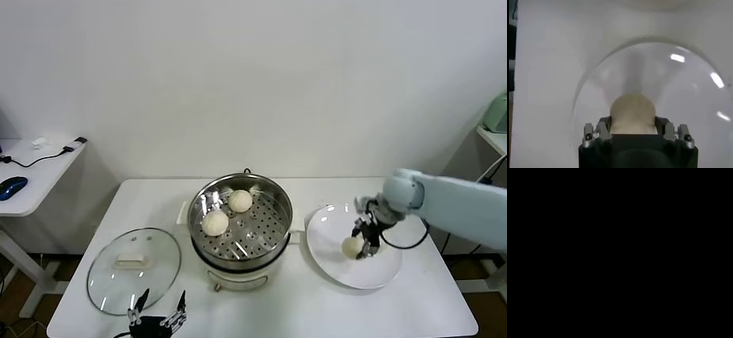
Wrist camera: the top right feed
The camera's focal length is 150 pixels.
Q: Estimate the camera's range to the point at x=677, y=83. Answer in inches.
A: 11.8
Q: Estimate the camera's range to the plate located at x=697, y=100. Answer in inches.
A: 11.7
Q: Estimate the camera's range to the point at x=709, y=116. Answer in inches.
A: 11.6
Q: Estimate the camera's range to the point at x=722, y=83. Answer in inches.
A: 11.5
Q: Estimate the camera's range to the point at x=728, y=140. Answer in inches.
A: 11.5
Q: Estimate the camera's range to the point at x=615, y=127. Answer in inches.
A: 8.6
